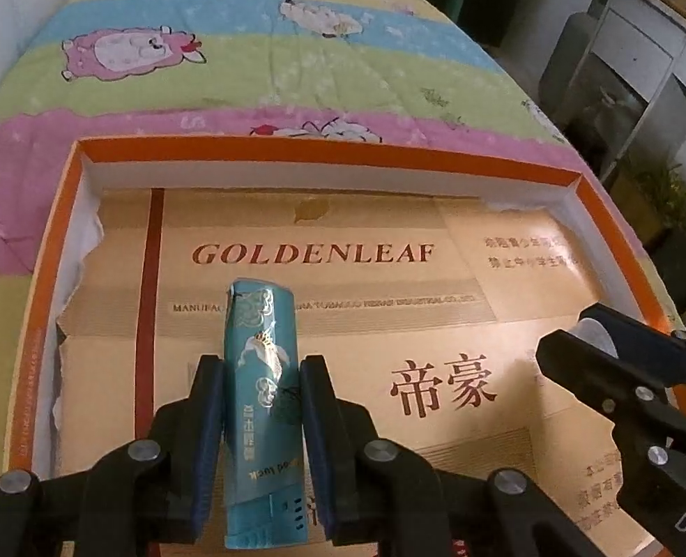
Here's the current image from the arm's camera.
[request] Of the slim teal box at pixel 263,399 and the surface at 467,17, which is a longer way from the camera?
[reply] The surface at 467,17
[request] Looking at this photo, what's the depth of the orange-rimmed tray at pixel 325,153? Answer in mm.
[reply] Roughly 197mm
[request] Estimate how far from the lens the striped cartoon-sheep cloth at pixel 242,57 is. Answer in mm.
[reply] Roughly 291mm
